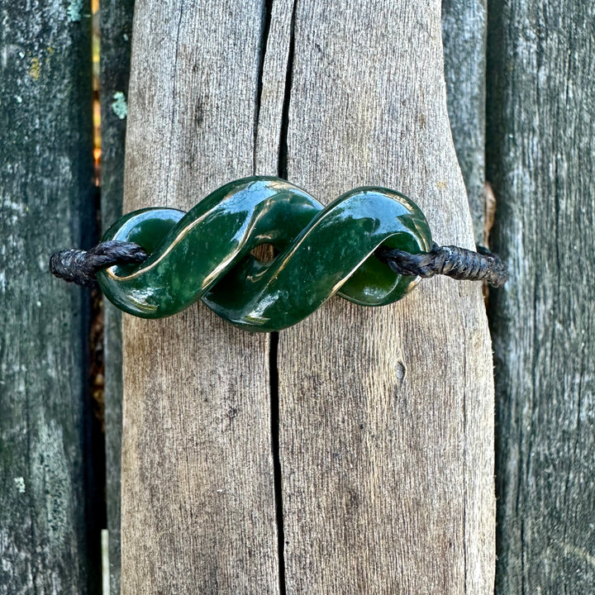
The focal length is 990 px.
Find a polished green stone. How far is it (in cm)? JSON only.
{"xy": [254, 281], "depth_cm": 13.3}
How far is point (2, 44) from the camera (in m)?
0.164
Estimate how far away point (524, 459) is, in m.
0.159
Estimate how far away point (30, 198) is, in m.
0.164
